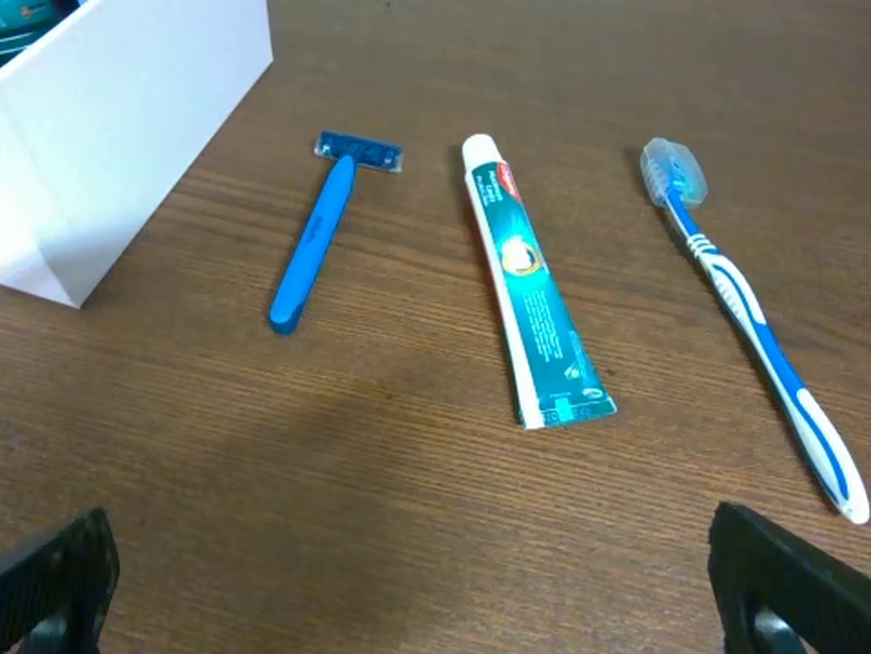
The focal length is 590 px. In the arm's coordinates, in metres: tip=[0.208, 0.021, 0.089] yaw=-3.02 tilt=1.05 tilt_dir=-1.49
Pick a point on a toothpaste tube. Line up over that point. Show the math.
Toothpaste tube: at (563, 398)
Where the gripper would land: (377, 633)
Gap right in the picture ≈ 0.066 m
Gap up in the picture ≈ 0.077 m
Picture right, in the arm's axes = (cos(yaw), sin(yaw)) = (cos(-3.02), sin(-3.02)) = (-0.993, -0.121)
Picture up, in the arm's axes = (-sin(yaw), cos(yaw)) = (0.121, -0.993)
Move = gap right × picture right + gap up × picture up = 0.066 × (-0.993, -0.121) + 0.077 × (0.121, -0.993) = (-0.056, -0.084) m
Goal = tip + move = (0.208, 0.021) + (-0.056, -0.084) = (0.152, -0.063) m
Distance to move = √((-0.056)² + (-0.084)²) = 0.101 m
Already lined up (within 0.02 m)? 0.101 ≥ 0.02, so no
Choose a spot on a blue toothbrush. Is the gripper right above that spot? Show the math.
Blue toothbrush: at (672, 175)
Where the gripper would land: (377, 633)
Gap right in the picture ≈ 0.137 m
Gap up in the picture ≈ 0.198 m
Picture right, in the arm's axes = (cos(yaw), sin(yaw)) = (cos(-3.02), sin(-3.02)) = (-0.993, -0.121)
Picture up, in the arm's axes = (-sin(yaw), cos(yaw)) = (0.121, -0.993)
Move = gap right × picture right + gap up × picture up = 0.137 × (-0.993, -0.121) + 0.198 × (0.121, -0.993) = (-0.112, -0.213) m
Goal = tip + move = (0.208, 0.021) + (-0.112, -0.213) = (0.096, -0.192) m
Distance to move = √((-0.112)² + (-0.213)²) = 0.241 m
Lined up (within 0.02 m)? 0.241 ≥ 0.02, so no
